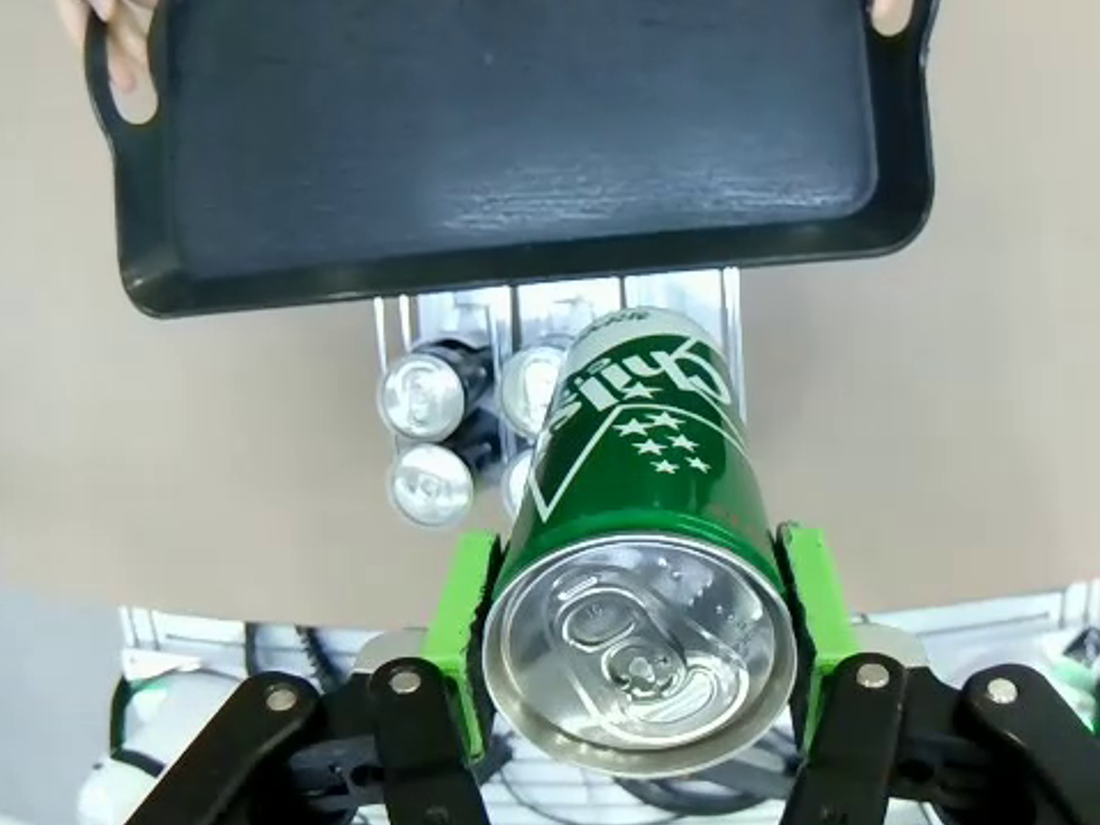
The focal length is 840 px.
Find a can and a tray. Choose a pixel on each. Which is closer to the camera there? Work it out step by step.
Can: pixel (437, 382), depth ≈ 46.6 cm
Tray: pixel (513, 12), depth ≈ 37.0 cm
Compare the depths: 37.0 < 46.6
Closer to the camera: tray
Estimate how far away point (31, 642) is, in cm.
153.9
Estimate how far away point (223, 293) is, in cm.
37.2
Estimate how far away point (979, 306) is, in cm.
58.9
